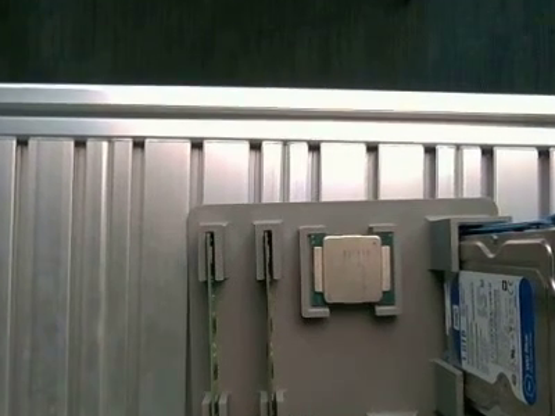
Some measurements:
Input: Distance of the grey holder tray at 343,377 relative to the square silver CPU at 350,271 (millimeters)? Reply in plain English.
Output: As the crow flies, the square silver CPU at 350,271 to the grey holder tray at 343,377 is 72 millimeters.
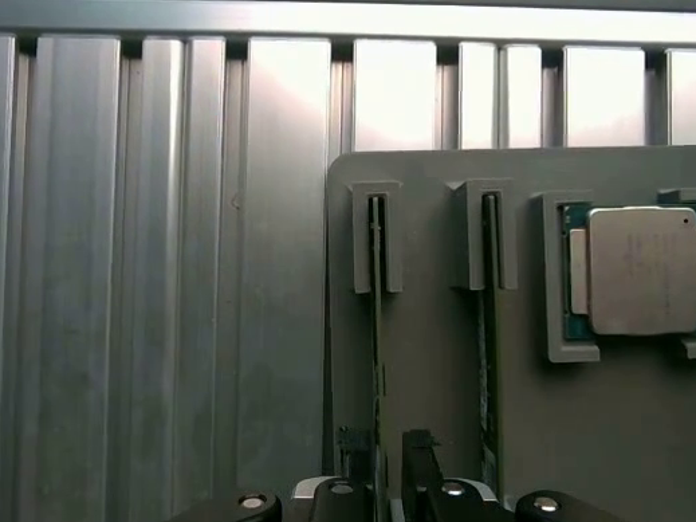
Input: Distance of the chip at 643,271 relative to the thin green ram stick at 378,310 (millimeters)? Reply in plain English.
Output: As the crow flies, the thin green ram stick at 378,310 to the chip at 643,271 is 90 millimeters.
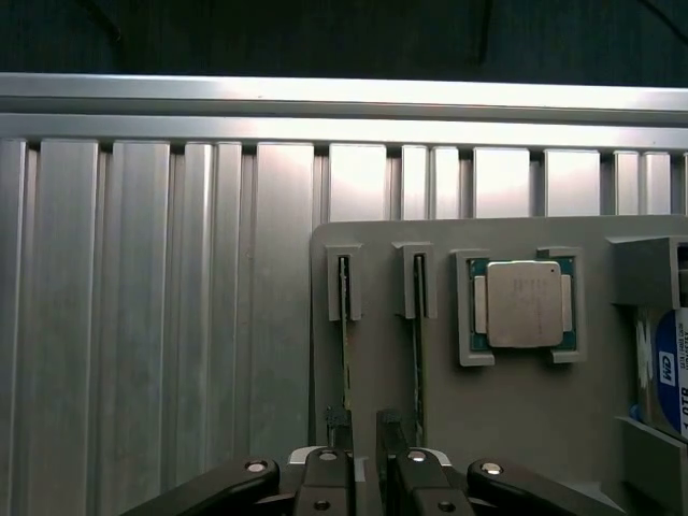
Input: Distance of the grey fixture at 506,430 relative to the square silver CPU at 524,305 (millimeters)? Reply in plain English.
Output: As the crow flies, the square silver CPU at 524,305 to the grey fixture at 506,430 is 68 millimeters.
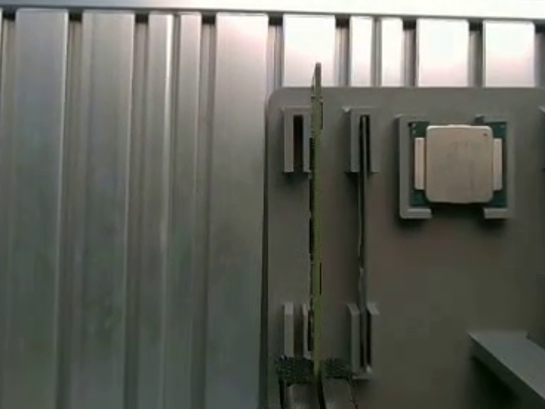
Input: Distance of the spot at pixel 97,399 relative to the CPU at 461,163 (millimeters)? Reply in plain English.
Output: As the crow flies, the CPU at 461,163 to the spot at pixel 97,399 is 248 millimeters.
